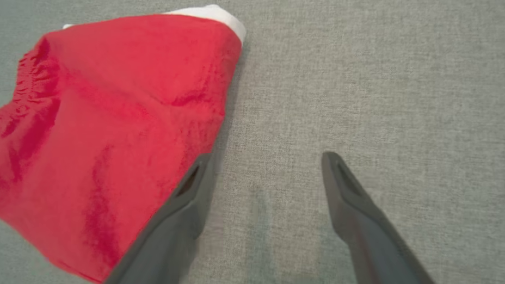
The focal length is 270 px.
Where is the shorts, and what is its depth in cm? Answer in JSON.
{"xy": [110, 123], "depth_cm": 15.6}
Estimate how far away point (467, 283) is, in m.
0.133
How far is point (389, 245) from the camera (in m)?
0.066
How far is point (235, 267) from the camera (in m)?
0.162
